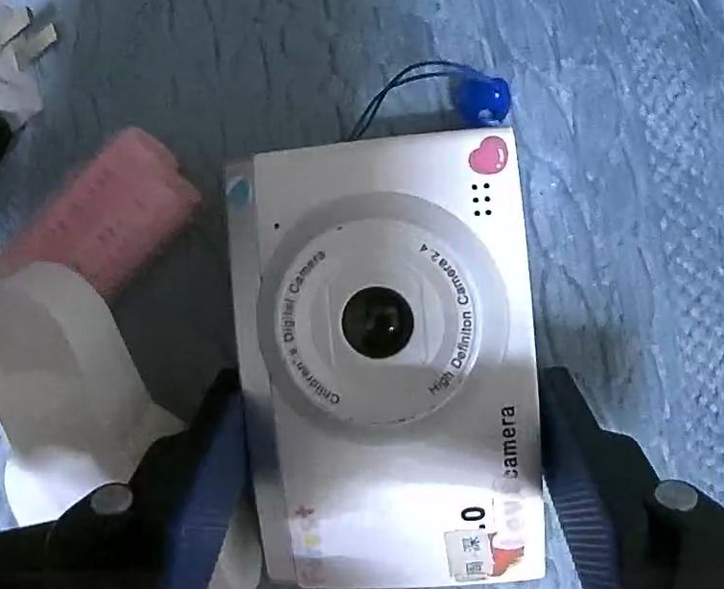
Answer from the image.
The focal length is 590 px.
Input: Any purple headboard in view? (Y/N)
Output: N
Input: Give a pixel on a blue strap bead, and its distance along the optical axis in inches.
Output: x=481, y=96, 4.5 in
